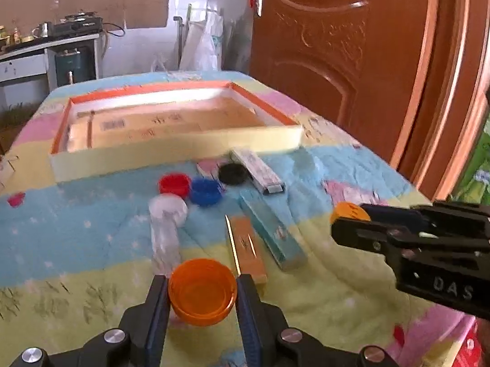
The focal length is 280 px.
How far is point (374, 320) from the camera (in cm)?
15.6
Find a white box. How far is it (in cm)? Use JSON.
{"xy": [257, 170], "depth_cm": 27.5}
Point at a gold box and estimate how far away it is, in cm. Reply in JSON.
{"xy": [245, 253], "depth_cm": 18.3}
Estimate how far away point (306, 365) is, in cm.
5.9
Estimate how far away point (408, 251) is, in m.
0.104
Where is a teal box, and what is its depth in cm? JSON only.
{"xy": [272, 232], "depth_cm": 20.7}
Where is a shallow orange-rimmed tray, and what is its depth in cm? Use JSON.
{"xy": [173, 146], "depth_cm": 28.3}
